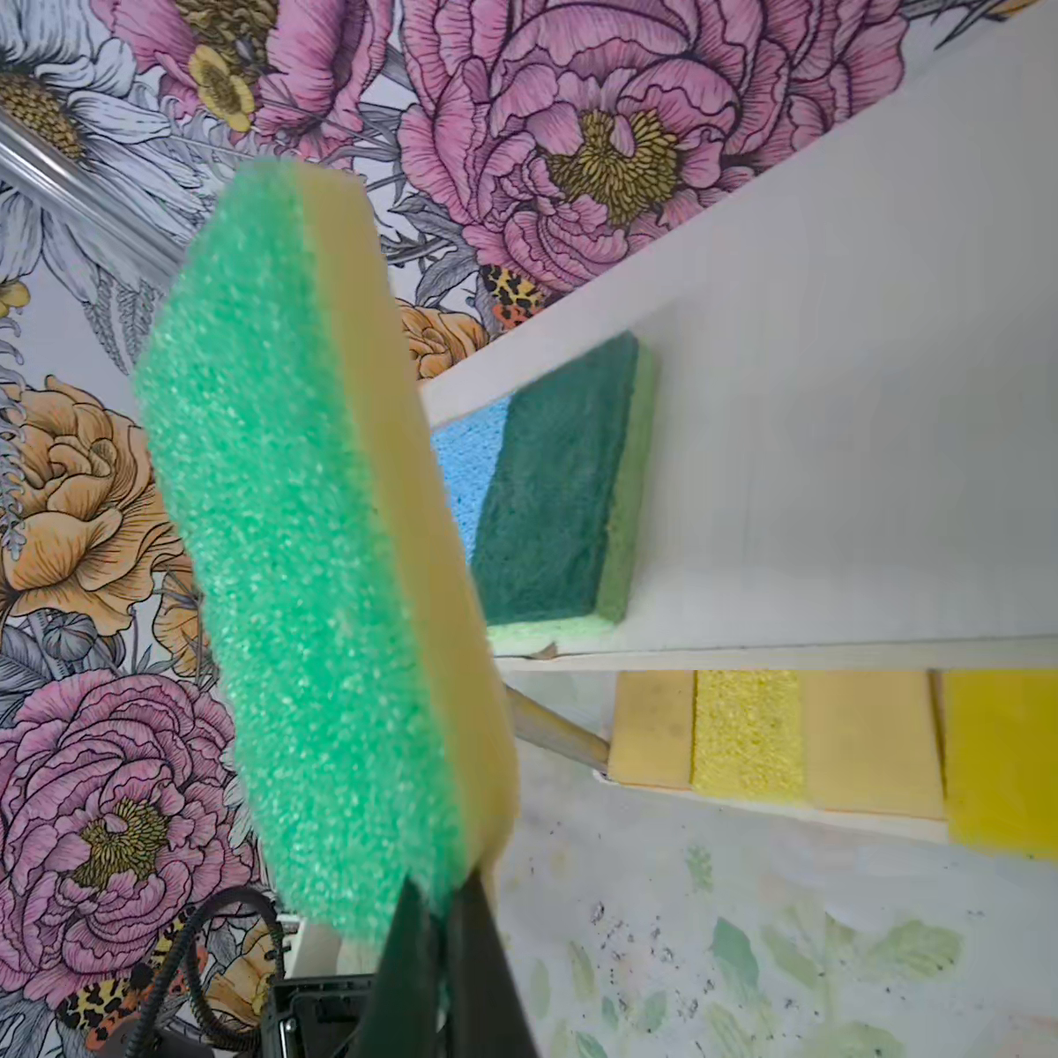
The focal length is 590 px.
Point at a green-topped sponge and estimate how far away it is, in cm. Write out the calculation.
Pixel: (273, 380)
Edges: (224, 195), (409, 876)
Size in pixels = √((409 - 224)² + (876 - 195)²) = 706 px
True size ≈ 10.5 cm
Distance from the camera = focal length × true size / size in pixels = 590 × 10.5 / 706 = 8.8 cm
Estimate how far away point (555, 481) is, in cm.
23.9
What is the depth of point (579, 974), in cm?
52.0
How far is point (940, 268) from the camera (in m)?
0.174
